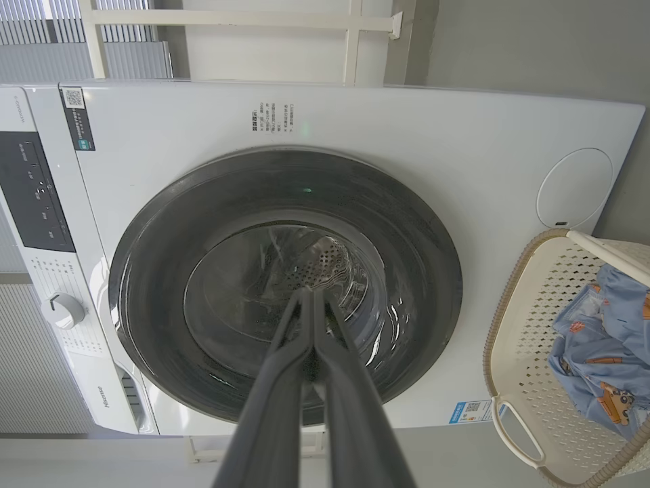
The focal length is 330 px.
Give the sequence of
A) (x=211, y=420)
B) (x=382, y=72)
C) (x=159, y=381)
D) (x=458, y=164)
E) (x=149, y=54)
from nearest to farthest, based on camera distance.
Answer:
(x=458, y=164)
(x=159, y=381)
(x=211, y=420)
(x=149, y=54)
(x=382, y=72)

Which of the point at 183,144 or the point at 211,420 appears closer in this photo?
the point at 183,144

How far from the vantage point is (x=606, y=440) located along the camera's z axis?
43.8 cm

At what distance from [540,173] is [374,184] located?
0.23 m

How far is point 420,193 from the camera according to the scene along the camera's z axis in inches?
16.70

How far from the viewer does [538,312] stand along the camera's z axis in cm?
50.5

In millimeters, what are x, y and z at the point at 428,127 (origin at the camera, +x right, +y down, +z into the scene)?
(118, -132, 388)

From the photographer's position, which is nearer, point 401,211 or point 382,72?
point 401,211

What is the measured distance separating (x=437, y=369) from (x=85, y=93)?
2.044 ft

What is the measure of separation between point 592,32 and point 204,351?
747 mm

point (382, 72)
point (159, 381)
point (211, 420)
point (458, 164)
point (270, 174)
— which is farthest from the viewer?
point (382, 72)

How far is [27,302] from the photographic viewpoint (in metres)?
1.68

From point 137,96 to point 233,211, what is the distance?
0.515 ft

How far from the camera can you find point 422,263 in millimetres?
429

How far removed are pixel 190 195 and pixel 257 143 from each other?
3.75 inches

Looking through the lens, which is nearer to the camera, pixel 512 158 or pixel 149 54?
pixel 512 158

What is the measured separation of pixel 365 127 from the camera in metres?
0.38

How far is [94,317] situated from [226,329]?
0.637ft

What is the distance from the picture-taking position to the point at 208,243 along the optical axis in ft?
1.35

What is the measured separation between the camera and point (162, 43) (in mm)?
1026

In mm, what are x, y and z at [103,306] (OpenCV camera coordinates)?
(-320, 91, 463)

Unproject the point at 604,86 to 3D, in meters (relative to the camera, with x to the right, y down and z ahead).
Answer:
(0.392, -0.221, 0.480)

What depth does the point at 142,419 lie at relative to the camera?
59.6 centimetres
